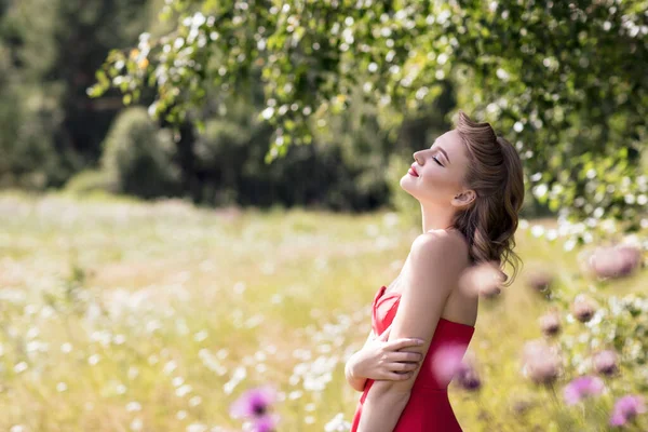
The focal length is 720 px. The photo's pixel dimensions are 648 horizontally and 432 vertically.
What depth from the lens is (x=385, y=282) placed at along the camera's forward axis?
9047 mm

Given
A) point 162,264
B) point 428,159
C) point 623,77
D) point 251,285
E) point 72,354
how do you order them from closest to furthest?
point 428,159 → point 623,77 → point 72,354 → point 251,285 → point 162,264

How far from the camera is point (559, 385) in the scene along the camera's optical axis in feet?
11.4

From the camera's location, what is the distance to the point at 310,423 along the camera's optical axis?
4352mm

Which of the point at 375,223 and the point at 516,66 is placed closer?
the point at 516,66

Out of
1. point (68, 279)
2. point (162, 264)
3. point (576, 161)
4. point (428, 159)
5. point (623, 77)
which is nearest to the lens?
point (428, 159)

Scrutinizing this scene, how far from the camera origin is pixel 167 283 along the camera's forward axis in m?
11.8

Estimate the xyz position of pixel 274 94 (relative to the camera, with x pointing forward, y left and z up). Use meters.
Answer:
(4.67, 0.32, 0.78)

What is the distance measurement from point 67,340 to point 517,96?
4656mm

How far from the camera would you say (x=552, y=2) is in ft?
10.7

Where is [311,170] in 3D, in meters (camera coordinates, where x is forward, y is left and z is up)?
(42.66, 0.73, 2.71)

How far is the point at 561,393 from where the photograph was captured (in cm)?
379

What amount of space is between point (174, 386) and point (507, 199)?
12.9 feet

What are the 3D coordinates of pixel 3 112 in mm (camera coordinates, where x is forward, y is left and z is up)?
(39469, 17470, 5627)

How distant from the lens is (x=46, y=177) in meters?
41.8

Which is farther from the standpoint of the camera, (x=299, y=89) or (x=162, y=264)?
(x=162, y=264)

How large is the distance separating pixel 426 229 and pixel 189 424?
3.13 meters

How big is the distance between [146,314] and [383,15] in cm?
502

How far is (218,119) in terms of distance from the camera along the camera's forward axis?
1544 inches

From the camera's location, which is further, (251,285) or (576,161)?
(251,285)

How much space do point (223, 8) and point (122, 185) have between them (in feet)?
114

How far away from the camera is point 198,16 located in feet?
12.2

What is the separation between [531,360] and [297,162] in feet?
130
